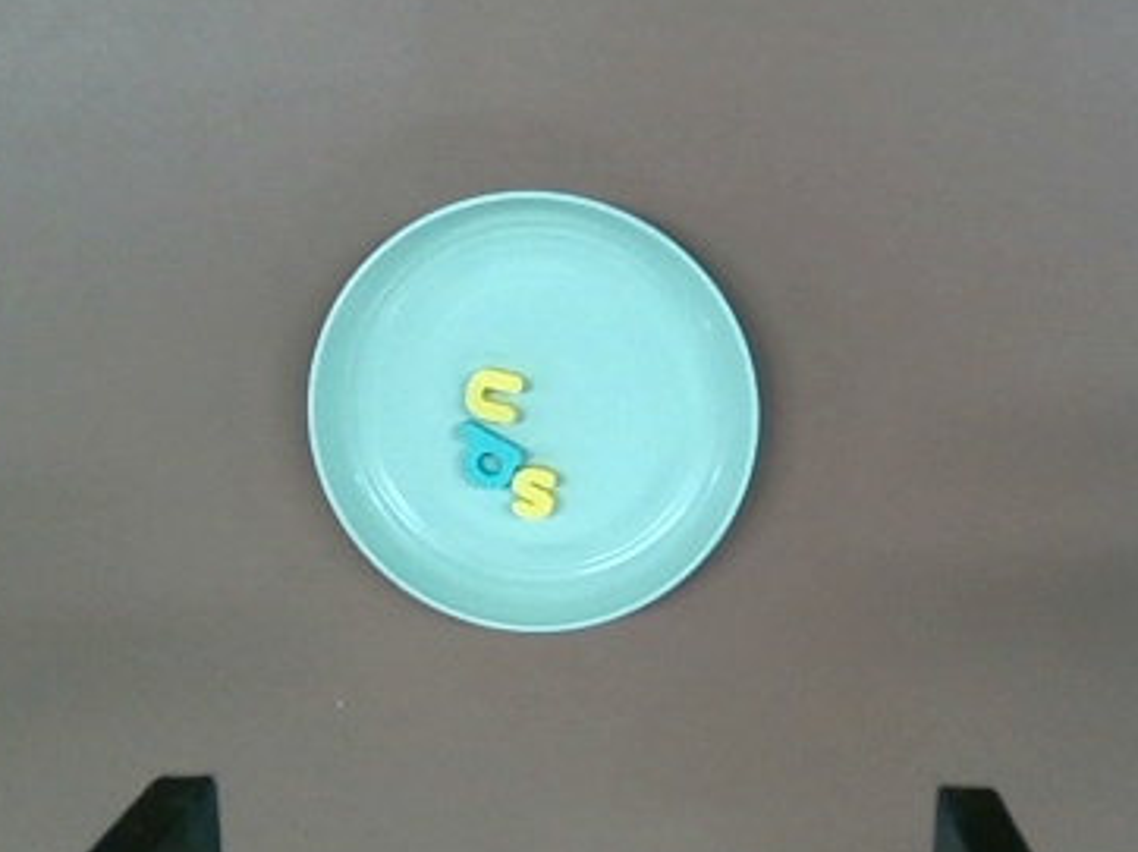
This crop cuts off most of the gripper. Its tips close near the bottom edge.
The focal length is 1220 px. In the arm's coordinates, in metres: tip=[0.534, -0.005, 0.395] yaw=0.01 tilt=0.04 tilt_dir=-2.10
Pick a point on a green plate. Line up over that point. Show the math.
Green plate: pixel (627, 331)
Spot straight below the gripper: (653, 372)
Offset right in the picture ≈ -0.011 m
Offset up in the picture ≈ 0.019 m
Picture right, in the arm's axes = (cos(yaw), sin(yaw)) = (cos(0.01), sin(0.01)) = (1.000, 0.010)
Picture up, in the arm's axes = (-sin(yaw), cos(yaw)) = (-0.010, 1.000)
Move = offset right × picture right + offset up × picture up = -0.011 × (1.000, 0.010) + 0.019 × (-0.010, 1.000) = (-0.011, 0.019) m
Target = tip + move = (0.534, -0.005) + (-0.011, 0.019) = (0.523, 0.014) m
Distance to move = √((-0.011)² + 0.019²) = 0.022 m
Already lined up (within 0.02 m)? 0.022 ≥ 0.02, so no
